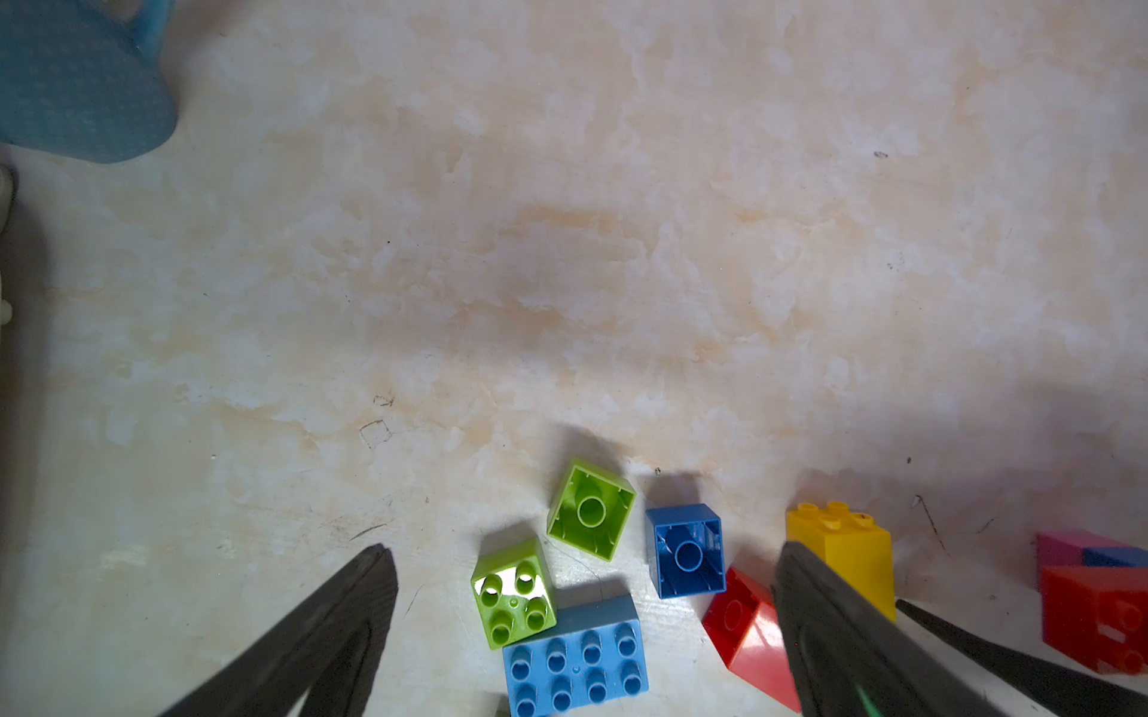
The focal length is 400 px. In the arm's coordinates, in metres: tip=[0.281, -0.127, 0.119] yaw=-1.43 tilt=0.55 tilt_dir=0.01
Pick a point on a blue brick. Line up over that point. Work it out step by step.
Blue brick: at (580, 665)
Spot straight below the gripper: (562, 474)
Gap right in the image ~ 0.008 m
Gap up in the image ~ -0.080 m
Image right, in the arm's axes = (cos(yaw), sin(yaw)) = (cos(-1.43), sin(-1.43)) = (0.140, -0.990)
Image up, in the arm's axes = (-sin(yaw), cos(yaw)) = (0.990, 0.140)
Move = gap right * image right + gap up * image up = 0.008 * (0.140, -0.990) + (-0.080) * (0.990, 0.140) = (-0.078, -0.019) m
New position = tip + move = (0.281, -0.127) + (-0.078, -0.019) = (0.203, -0.146) m
Distance to move = sqrt((-0.078)**2 + (-0.019)**2) = 0.080 m
Already lined up (within 0.02 m)? 0.080 >= 0.02, so no
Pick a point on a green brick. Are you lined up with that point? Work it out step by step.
Green brick: at (588, 516)
Spot straight below the gripper: (562, 474)
Gap right in the image ~ 0.012 m
Gap up in the image ~ -0.017 m
Image right, in the arm's axes = (cos(yaw), sin(yaw)) = (cos(-1.43), sin(-1.43)) = (0.140, -0.990)
Image up, in the arm's axes = (-sin(yaw), cos(yaw)) = (0.990, 0.140)
Move = gap right * image right + gap up * image up = 0.012 * (0.140, -0.990) + (-0.017) * (0.990, 0.140) = (-0.015, -0.014) m
New position = tip + move = (0.281, -0.127) + (-0.015, -0.014) = (0.266, -0.141) m
Distance to move = sqrt((-0.015)**2 + (-0.014)**2) = 0.021 m
Lined up (within 0.02 m)? 0.021 >= 0.02, so no
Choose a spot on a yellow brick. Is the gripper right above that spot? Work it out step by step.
Yellow brick: at (843, 536)
Spot straight below the gripper: (562, 474)
Gap right in the image ~ 0.126 m
Gap up in the image ~ -0.024 m
Image right, in the arm's axes = (cos(yaw), sin(yaw)) = (cos(-1.43), sin(-1.43)) = (0.140, -0.990)
Image up, in the arm's axes = (-sin(yaw), cos(yaw)) = (0.990, 0.140)
Move = gap right * image right + gap up * image up = 0.126 * (0.140, -0.990) + (-0.024) * (0.990, 0.140) = (-0.006, -0.128) m
New position = tip + move = (0.281, -0.127) + (-0.006, -0.128) = (0.275, -0.255) m
Distance to move = sqrt((-0.006)**2 + (-0.128)**2) = 0.128 m
Lined up (within 0.02 m)? 0.128 >= 0.02, so no
